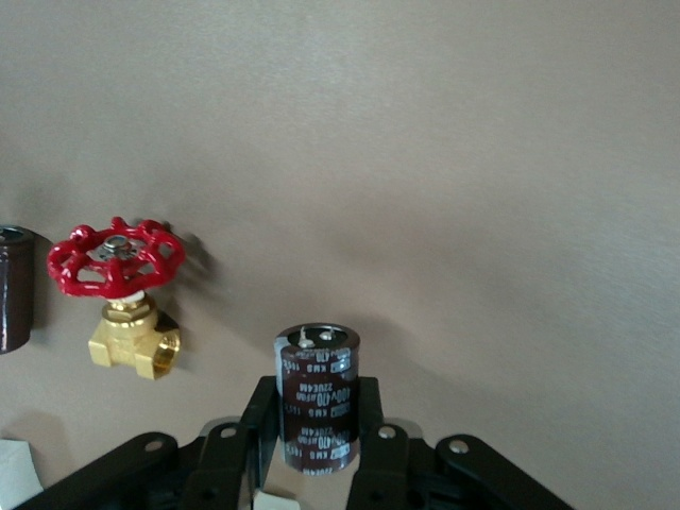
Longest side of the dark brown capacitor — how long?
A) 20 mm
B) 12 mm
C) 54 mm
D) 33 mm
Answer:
C
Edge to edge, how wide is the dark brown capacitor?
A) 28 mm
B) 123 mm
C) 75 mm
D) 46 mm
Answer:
A
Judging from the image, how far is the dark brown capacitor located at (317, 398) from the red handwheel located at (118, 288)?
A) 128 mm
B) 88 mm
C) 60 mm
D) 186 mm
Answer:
B
